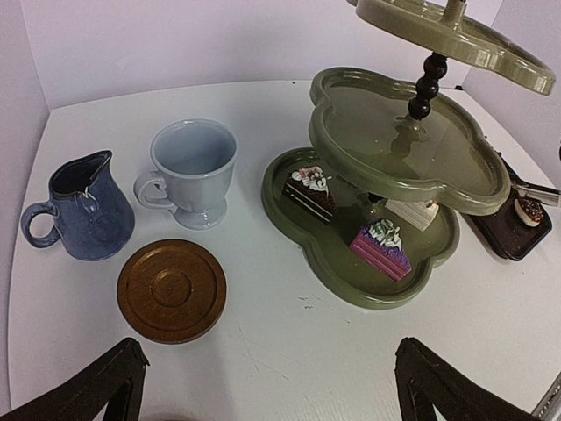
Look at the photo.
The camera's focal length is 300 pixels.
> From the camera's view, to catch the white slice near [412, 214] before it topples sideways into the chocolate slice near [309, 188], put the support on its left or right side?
Left
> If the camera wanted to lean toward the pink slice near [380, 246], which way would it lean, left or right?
Right
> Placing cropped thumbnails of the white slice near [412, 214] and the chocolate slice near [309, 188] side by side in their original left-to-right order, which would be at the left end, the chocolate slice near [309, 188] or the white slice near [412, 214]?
The chocolate slice
